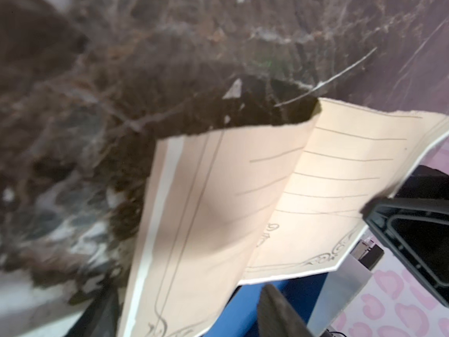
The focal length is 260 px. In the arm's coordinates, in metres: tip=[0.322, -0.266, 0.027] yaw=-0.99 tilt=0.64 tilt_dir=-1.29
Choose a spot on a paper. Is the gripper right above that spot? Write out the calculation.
Paper: pixel (308, 167)
Going straight down, the gripper lands at: (172, 275)
Error right in the picture ≈ 0.077 m
Error up in the picture ≈ 0.015 m
Picture right, in the arm's axes = (cos(yaw), sin(yaw)) = (cos(-0.99), sin(-0.99)) = (0.549, -0.836)
Picture up, in the arm's axes = (-sin(yaw), cos(yaw)) = (0.836, 0.549)
Move = error right * picture right + error up * picture up = 0.077 * (0.549, -0.836) + 0.015 * (0.836, 0.549) = (0.055, -0.056) m
Goal = tip + move = (0.322, -0.266) + (0.055, -0.056) = (0.377, -0.322) m
Distance to move = sqrt(0.055^2 + (-0.056)^2) = 0.078 m
Lined up (within 0.02 m)? 0.078 >= 0.02, so no
